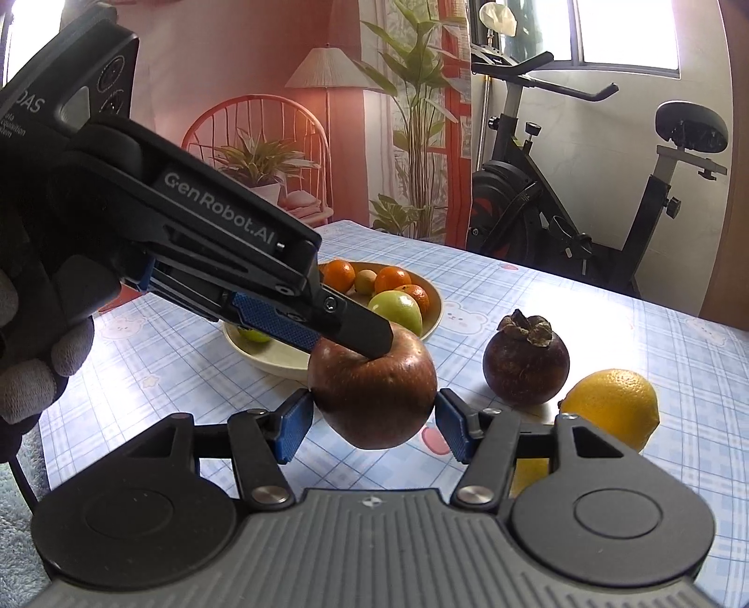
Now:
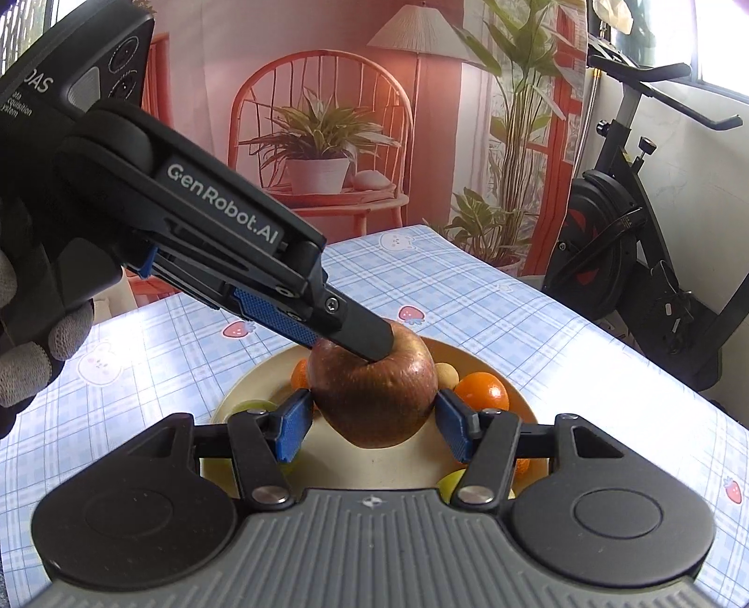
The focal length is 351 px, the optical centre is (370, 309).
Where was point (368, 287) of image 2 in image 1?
hidden
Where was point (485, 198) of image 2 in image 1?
[398, 200]
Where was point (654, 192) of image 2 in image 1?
[551, 168]
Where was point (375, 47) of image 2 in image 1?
[291, 87]
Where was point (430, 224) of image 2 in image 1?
hidden
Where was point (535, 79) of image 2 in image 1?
[427, 93]
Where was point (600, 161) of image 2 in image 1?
[495, 151]
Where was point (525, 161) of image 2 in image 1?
[427, 163]
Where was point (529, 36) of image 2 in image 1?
[418, 57]
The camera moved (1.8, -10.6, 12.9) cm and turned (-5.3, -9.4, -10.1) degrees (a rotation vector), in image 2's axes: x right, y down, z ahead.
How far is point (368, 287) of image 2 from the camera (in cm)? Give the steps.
Match in image 1: hidden, so can't triangulate
Depth ≈ 36.0 cm
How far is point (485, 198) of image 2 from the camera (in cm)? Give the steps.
Match in image 1: (398, 200)
Lens distortion: too large to triangulate
Depth ≈ 84.2 cm
